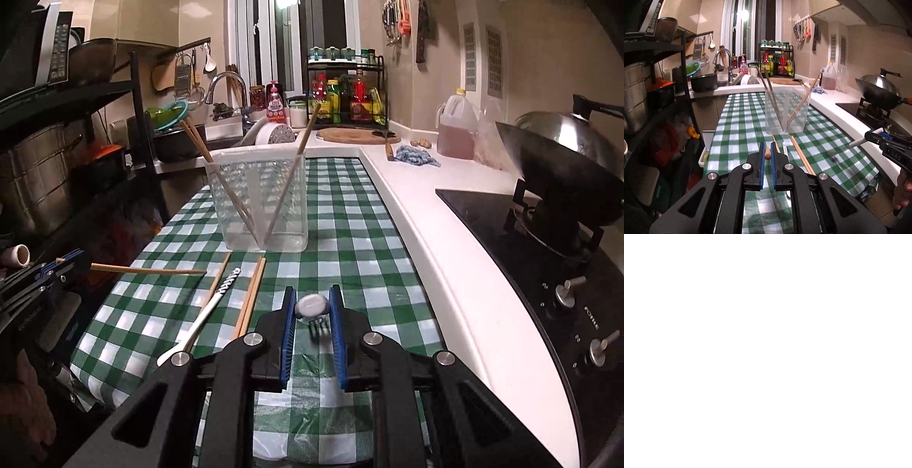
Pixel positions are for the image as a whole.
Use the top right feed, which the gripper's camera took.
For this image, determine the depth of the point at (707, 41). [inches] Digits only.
37.5
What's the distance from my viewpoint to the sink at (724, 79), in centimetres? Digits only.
114.9
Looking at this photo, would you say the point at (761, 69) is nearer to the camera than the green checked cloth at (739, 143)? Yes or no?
No.
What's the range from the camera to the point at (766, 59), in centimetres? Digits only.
109.7
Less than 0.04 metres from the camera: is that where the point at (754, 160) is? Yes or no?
No.
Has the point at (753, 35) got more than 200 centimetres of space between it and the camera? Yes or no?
No.
